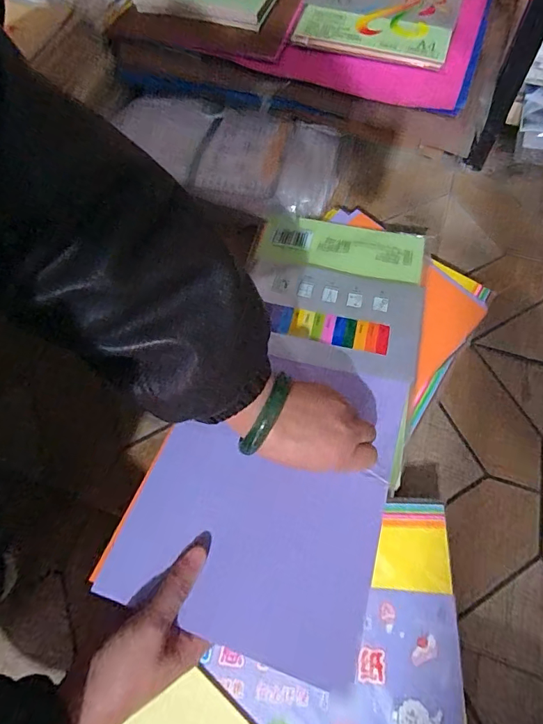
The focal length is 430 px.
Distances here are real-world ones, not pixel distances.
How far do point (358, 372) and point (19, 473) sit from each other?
0.365 metres

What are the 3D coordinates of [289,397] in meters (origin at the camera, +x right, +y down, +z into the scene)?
(0.018, 0.022, 0.379)

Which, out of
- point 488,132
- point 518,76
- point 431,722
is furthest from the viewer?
point 488,132

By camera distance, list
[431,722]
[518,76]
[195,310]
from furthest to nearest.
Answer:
[518,76] → [431,722] → [195,310]

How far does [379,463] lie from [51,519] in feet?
1.089

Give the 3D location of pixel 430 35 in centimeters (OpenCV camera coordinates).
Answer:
(21.7, -44.6, 47.6)

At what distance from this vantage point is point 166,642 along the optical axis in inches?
14.72

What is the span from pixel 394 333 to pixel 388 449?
122 mm

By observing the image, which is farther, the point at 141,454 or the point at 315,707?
the point at 141,454

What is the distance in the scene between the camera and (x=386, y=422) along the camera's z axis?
0.444m

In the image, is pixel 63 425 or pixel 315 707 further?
pixel 63 425

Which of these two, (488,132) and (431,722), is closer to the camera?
(431,722)

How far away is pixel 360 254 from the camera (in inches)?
20.22

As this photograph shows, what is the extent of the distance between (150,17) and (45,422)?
0.572m

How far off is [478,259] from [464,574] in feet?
1.212

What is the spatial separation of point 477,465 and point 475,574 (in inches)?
3.87

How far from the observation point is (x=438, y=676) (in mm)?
412

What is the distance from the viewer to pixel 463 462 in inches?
19.13

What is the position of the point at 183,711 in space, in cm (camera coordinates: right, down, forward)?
(-6.7, 27.6, 45.1)

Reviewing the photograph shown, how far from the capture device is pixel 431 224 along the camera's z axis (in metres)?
0.582

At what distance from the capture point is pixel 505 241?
0.557 m

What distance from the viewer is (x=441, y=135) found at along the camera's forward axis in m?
0.511

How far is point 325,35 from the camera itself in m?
0.500
